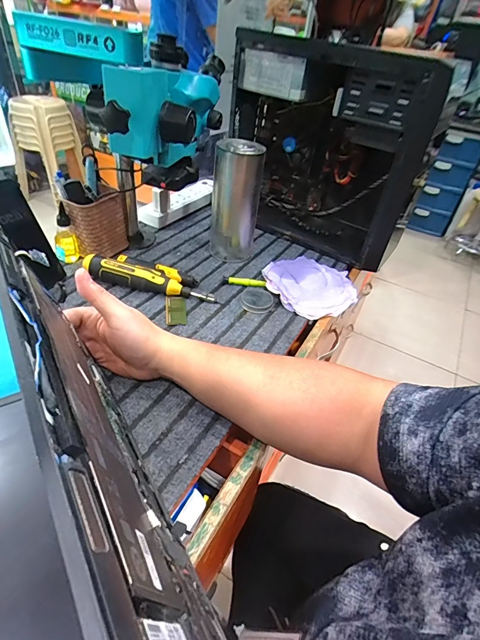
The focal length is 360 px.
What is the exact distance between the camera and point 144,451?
379 mm

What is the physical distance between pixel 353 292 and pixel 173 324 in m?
0.34

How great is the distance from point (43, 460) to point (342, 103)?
0.72 m

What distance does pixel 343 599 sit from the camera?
0.34 m

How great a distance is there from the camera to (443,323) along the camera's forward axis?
6.427ft

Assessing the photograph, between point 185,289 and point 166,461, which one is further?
point 185,289

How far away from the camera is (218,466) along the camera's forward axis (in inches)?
18.00

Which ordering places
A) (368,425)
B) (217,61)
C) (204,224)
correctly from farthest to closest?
(204,224) → (217,61) → (368,425)

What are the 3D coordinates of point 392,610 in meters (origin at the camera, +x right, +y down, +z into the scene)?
(0.126, 0.241, 0.294)

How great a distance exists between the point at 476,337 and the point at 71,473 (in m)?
2.22

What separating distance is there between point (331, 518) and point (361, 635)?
0.33m

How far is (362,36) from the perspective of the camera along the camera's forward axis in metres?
1.42

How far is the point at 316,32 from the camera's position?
1.41 m

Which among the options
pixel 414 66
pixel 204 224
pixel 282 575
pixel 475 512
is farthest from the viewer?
pixel 204 224

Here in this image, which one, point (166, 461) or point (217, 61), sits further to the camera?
point (217, 61)

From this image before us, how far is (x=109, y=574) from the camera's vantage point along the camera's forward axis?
0.12m

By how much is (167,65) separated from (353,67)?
12.33 inches

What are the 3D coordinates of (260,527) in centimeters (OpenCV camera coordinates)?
(3.2, 33.5, 57.5)

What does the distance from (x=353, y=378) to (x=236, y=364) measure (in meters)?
0.13

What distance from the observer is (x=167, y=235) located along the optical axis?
2.474ft

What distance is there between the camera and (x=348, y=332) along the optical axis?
1.45m

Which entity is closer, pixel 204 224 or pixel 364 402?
pixel 364 402

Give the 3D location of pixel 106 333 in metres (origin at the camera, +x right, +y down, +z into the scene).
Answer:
(-0.144, 0.014, 0.384)
